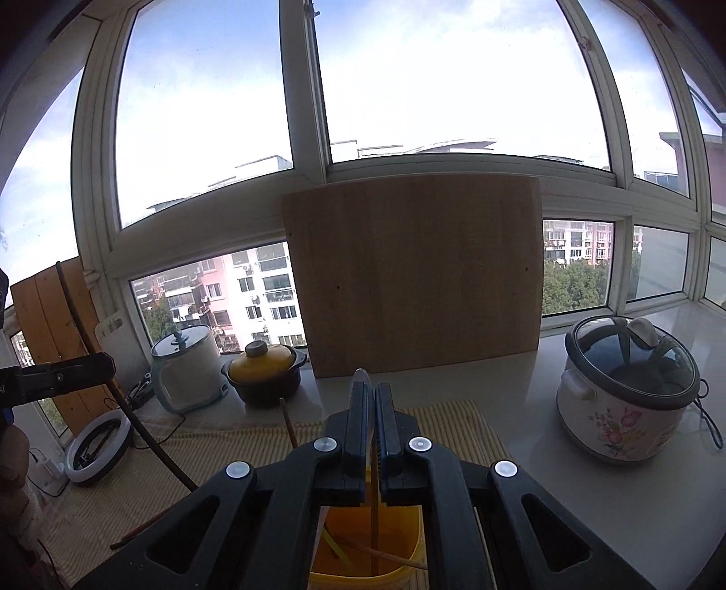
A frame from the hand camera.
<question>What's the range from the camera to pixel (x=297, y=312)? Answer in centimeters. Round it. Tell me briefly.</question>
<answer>Looking through the camera, pixel (x=297, y=312) is about 70 cm away.</answer>
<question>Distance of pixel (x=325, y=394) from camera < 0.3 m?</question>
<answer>No</answer>
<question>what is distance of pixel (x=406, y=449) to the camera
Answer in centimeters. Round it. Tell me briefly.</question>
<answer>The range from the camera to pixel (x=406, y=449) is 8 cm.</answer>
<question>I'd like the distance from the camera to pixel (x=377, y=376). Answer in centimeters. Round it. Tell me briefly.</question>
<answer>The camera sees pixel (x=377, y=376) at a depth of 61 cm.</answer>
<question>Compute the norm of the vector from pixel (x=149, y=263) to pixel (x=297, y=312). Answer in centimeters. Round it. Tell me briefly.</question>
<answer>distance from pixel (x=149, y=263) to pixel (x=297, y=312) is roughly 45 cm</answer>
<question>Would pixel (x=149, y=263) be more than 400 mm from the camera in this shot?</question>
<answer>Yes</answer>
